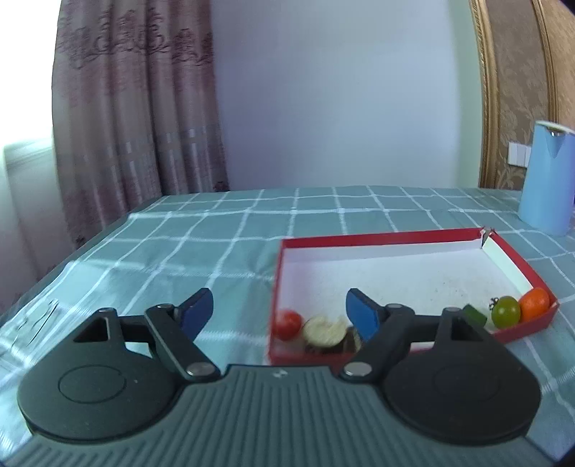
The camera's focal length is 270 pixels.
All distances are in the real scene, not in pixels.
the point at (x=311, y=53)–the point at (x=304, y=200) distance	82.2 centimetres.
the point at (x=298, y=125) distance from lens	115.4 centimetres.
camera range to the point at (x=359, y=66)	95.0 centimetres.
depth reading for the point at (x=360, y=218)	47.9 centimetres.
